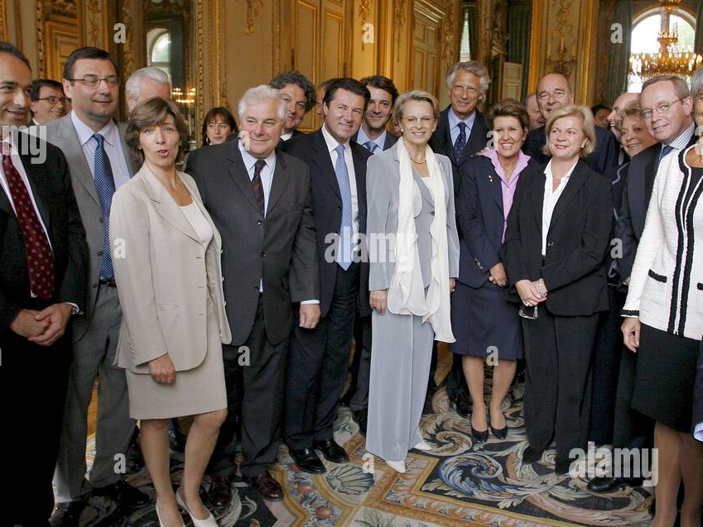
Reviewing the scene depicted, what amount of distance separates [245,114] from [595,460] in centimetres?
246

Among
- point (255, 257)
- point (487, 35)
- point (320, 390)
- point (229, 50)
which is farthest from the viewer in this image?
point (487, 35)

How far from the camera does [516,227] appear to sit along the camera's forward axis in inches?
136

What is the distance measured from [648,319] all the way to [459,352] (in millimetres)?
1272

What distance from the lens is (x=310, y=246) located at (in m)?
3.17

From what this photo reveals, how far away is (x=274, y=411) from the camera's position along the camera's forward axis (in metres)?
3.15

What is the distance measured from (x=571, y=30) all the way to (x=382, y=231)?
5.73m

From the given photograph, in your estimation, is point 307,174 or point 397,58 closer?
point 307,174

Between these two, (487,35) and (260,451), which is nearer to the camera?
(260,451)

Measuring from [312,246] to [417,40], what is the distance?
23.7ft

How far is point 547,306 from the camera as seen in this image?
329 cm

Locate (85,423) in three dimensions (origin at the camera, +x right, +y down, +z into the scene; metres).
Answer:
(-1.15, 0.70, 2.86)

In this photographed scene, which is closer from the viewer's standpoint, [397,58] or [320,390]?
[320,390]

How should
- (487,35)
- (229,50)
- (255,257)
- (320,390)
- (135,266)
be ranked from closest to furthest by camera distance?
(135,266)
(255,257)
(320,390)
(229,50)
(487,35)

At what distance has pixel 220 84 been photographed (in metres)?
5.56

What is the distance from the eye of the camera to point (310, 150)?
3.40 m

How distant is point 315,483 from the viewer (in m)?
3.18

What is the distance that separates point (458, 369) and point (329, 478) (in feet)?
4.35

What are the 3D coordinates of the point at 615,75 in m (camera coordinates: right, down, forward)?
(6.13, -4.35, 15.25)

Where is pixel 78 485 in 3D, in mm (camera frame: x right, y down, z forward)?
(-1208, 983, 2909)

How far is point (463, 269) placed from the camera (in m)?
3.62

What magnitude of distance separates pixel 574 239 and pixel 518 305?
0.48 meters

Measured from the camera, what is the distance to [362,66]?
8.15m
